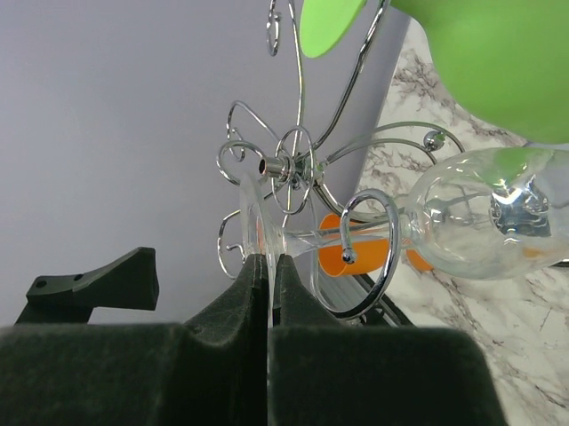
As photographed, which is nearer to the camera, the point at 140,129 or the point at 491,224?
the point at 491,224

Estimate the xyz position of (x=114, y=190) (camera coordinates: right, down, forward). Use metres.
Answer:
(-0.290, -0.042, 0.580)

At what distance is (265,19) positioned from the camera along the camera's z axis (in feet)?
1.80

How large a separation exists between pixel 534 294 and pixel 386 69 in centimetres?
46.8

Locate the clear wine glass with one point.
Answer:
(480, 223)

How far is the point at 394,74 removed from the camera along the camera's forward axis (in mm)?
615

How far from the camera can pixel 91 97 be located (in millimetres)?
511

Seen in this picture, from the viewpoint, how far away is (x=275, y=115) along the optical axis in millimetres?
625

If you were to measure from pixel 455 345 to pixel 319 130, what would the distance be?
66.5 cm

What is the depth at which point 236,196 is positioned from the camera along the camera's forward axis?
66.5 cm

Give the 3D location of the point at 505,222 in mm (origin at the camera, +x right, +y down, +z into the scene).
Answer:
(97, 3, 154)

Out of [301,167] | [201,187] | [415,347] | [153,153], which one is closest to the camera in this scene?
[415,347]

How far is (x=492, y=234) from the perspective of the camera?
0.15 m

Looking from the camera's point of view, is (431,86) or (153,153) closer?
(431,86)

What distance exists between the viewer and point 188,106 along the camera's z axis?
1.859ft

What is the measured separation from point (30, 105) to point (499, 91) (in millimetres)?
576

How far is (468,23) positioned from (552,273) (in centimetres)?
32.7

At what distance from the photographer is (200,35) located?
52.8cm
